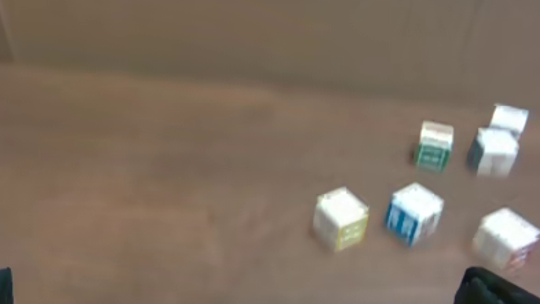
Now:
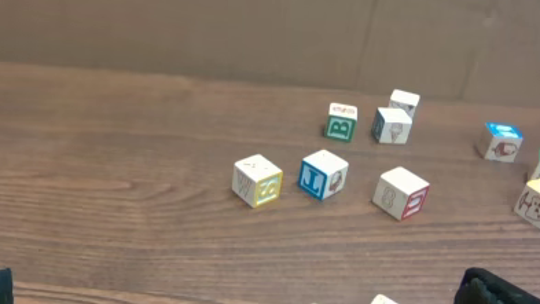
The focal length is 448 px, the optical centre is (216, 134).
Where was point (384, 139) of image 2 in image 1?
[483, 170]
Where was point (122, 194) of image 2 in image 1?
[201, 229]
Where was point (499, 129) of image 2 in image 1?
out of view
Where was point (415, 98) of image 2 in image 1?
[522, 119]
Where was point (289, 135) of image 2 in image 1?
[375, 160]
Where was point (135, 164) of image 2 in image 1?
[213, 193]
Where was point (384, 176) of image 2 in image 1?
[485, 222]
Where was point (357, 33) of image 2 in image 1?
[455, 43]
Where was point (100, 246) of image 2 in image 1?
[179, 290]
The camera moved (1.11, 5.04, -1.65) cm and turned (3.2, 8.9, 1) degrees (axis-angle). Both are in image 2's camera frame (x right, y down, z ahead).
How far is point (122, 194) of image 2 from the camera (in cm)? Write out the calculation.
Match in image 1: (201, 229)
Lens distortion: small
Without the rotation = (201, 229) rotated by (-3.2, -8.9, -1) degrees = (132, 258)
Shift in y = 258 - 194 = 64 px
Pixels from centre = 258 - 134 = 124 px
Depth = (focal length * move down - pixels from centre * move ahead) / shift = (448 * 5.04 - 124 * (-1.65)) / 64 = (2257.92 - (-204.6)) / 64 = 2462.52 / 64 = 38.5 cm
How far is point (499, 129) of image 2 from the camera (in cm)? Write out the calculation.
Match in image 1: out of view, so can't triangulate
Depth: about 47.0 cm
